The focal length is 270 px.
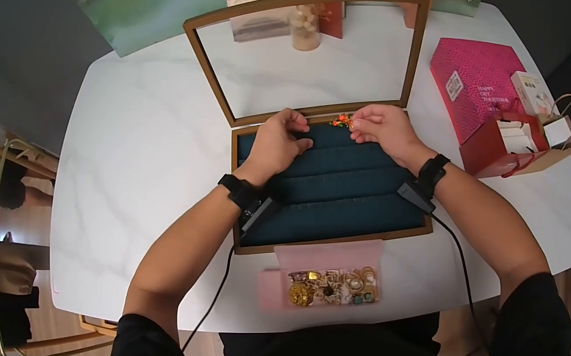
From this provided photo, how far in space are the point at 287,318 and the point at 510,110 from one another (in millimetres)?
576

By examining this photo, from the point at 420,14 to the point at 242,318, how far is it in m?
0.588

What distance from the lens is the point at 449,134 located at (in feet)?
1.604

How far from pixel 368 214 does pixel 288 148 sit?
0.175 metres

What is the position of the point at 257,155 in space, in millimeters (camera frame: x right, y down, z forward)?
(-44, -37, 420)

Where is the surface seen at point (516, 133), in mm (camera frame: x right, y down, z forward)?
(428, -100, 357)

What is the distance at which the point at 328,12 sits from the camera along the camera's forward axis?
0.537 meters

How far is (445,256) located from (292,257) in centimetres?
29.0

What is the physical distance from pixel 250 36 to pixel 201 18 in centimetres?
32.4

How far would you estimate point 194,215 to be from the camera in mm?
358

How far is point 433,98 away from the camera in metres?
0.509

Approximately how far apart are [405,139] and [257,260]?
32.6 cm

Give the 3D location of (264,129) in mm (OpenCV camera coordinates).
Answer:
(-34, -80, 432)

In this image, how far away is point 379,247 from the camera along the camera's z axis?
430 millimetres

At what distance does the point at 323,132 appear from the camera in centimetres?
50.3

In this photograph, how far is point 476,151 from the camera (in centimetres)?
40.8

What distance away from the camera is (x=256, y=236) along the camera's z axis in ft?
1.499

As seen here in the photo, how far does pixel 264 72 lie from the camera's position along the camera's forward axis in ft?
1.953
